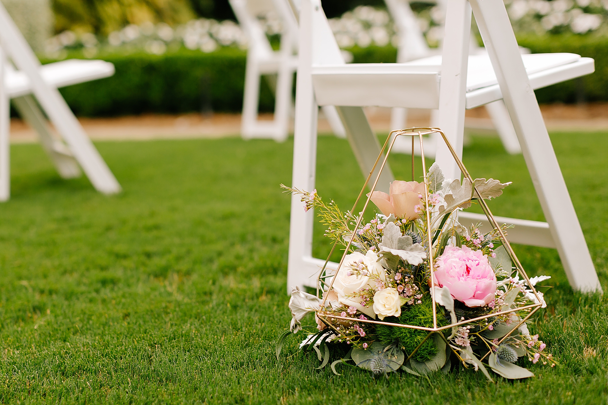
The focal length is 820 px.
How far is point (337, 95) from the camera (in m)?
1.569
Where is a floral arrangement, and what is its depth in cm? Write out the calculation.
Position in the image: (420, 285)
Edges: (294, 289), (544, 307)
Size in pixels = √((544 − 294)² + (307 − 289)²) = 251 px
Actual size ≈ 40.8 cm
Distance from the camera = focal length × actual size ÷ size in pixels = 820 × 40.8 ÷ 251 = 133.3 cm
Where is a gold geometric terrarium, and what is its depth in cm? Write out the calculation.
Position in the image: (430, 261)
Edges: (375, 161), (520, 376)
Size in pixels = √((520 − 375)² + (376 − 161)²) = 259 px
Actual size ≈ 42.2 cm
Distance from the camera = focal length × actual size ÷ size in pixels = 820 × 42.2 ÷ 259 = 133.6 cm
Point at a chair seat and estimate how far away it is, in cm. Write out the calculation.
Position in the image: (427, 77)
Edges: (315, 89), (592, 67)
Size in pixels = √((592 − 315)² + (89 − 67)²) = 278 px
Actual size ≈ 51.1 cm
Distance from the camera = focal length × actual size ÷ size in pixels = 820 × 51.1 ÷ 278 = 150.7 cm
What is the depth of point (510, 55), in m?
1.440
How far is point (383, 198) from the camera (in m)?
1.389
